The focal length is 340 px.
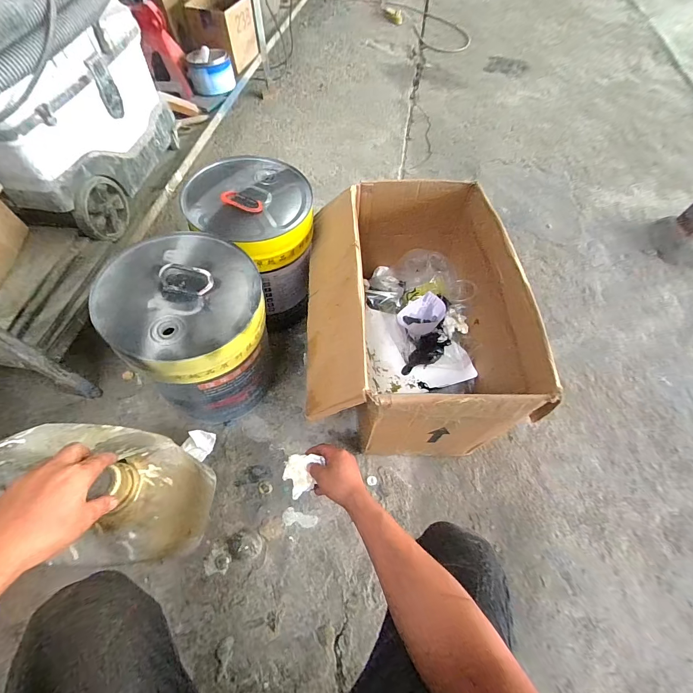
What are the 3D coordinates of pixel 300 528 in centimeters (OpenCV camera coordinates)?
(-9.8, 38.7, 71.9)

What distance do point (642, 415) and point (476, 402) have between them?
70.4cm

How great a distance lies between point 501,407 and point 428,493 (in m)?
0.340

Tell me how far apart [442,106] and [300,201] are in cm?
138.4

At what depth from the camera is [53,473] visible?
0.329 metres

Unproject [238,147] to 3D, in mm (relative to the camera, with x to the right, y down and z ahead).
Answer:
(-428, -786, 1338)

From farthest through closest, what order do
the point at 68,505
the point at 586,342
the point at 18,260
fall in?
the point at 586,342
the point at 18,260
the point at 68,505

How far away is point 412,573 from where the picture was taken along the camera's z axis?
402mm

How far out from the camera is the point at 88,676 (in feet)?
1.137

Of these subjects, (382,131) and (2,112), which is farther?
(382,131)

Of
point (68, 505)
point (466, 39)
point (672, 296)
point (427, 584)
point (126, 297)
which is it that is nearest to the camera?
point (68, 505)

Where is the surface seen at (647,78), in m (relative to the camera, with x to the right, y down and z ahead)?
(1.683, -1.498, 1.890)

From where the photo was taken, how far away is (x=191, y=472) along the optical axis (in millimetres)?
561

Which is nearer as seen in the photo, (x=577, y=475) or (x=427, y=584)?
(x=427, y=584)

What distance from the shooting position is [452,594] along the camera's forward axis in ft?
1.247

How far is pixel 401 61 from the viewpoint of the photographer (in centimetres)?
187.6

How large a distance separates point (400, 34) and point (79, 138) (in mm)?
2169

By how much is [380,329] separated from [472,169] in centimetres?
97.6

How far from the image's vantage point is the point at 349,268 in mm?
654

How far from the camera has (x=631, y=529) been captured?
757mm

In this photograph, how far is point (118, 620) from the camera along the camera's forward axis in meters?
0.386

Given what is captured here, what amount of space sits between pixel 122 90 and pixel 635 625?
1620 mm

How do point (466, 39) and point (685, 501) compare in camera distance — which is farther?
point (466, 39)
